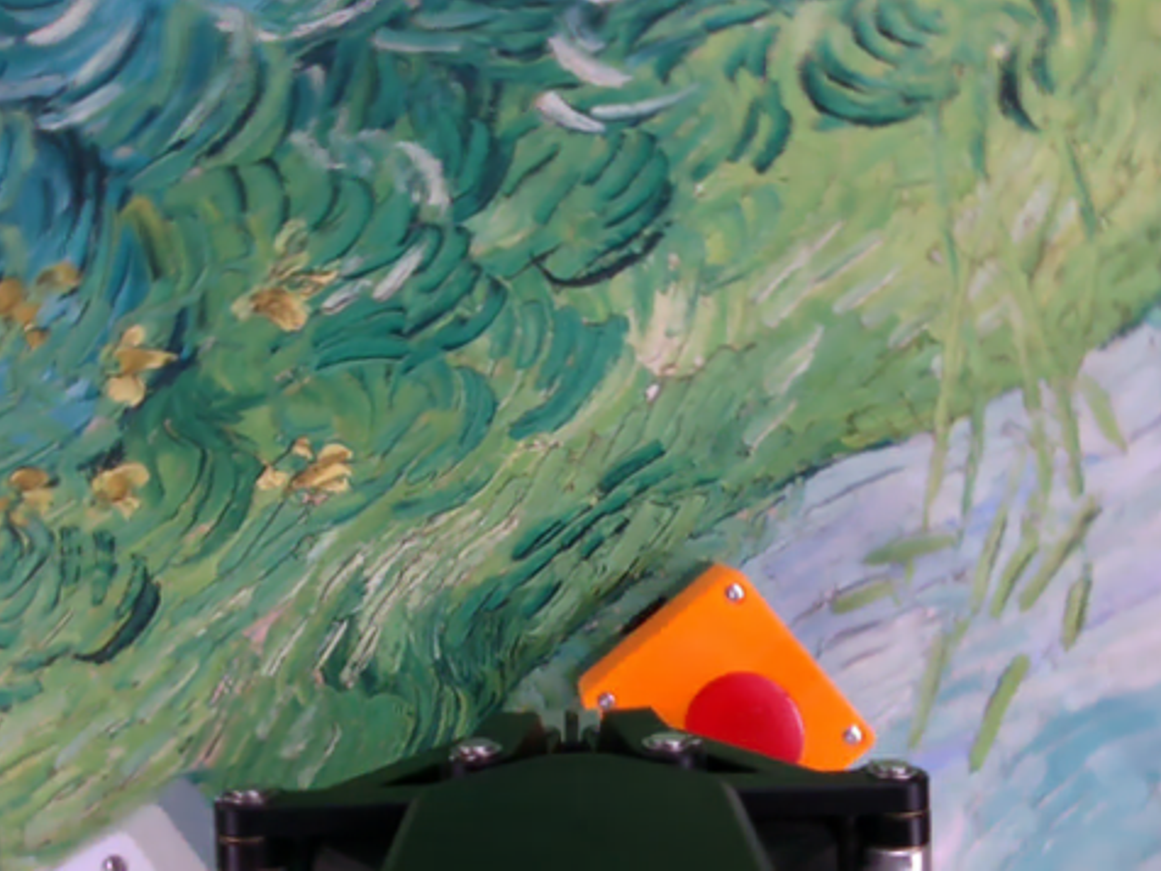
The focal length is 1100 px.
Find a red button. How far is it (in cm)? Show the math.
Position in the image: (742, 713)
Endpoints: (696, 695), (804, 727)
Apparent size = √((804 - 696)² + (727 - 695)²) = 113 px
True size ≈ 3.6 cm
Distance = focal length × true size / apparent size = 1100 × 3.6 / 113 = 35.0 cm
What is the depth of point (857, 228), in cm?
45.6
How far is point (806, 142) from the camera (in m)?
0.455
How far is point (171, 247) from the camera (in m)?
0.439
